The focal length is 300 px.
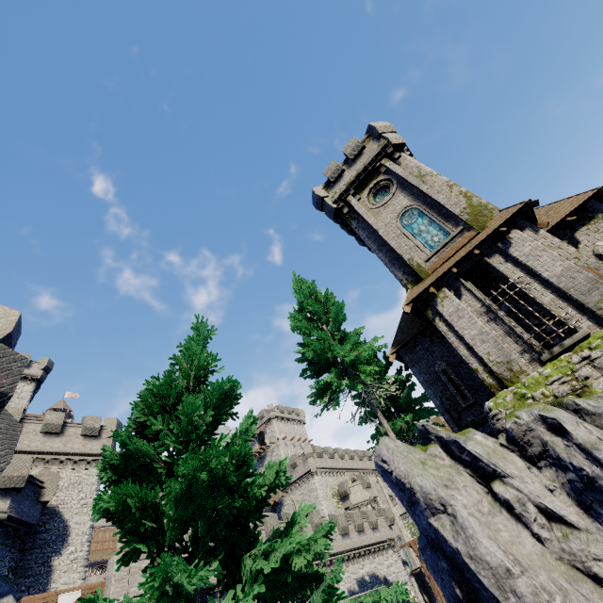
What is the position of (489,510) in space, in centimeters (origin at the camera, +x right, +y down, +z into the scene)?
(556, 617, 891)

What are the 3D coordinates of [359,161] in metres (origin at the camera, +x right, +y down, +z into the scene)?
(4.41, -10.64, 22.92)

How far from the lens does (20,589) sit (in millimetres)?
19656

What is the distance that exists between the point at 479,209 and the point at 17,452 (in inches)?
1446

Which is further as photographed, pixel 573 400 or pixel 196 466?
pixel 573 400

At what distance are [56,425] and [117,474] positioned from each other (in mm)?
28265

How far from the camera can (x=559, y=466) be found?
8.26 m

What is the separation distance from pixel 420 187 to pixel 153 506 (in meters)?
19.0

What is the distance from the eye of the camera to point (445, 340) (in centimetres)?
1705

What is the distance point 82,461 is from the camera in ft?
87.6

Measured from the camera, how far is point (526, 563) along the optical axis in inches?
291

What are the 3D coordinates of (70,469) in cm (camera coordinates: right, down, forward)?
(-1971, 1433, 2569)

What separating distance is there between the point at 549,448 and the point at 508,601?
3952 mm

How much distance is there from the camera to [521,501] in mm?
8406

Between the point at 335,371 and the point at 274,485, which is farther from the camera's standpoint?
the point at 335,371

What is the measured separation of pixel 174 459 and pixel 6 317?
12475mm

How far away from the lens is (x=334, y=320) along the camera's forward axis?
17.7 meters

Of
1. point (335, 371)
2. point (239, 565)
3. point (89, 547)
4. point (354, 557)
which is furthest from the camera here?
point (354, 557)

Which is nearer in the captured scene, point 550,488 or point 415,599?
point 550,488

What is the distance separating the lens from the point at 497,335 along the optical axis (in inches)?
498

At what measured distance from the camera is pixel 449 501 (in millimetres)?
8844

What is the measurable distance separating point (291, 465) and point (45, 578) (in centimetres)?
3420

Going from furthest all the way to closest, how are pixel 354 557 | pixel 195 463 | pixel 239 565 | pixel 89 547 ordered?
1. pixel 354 557
2. pixel 89 547
3. pixel 239 565
4. pixel 195 463
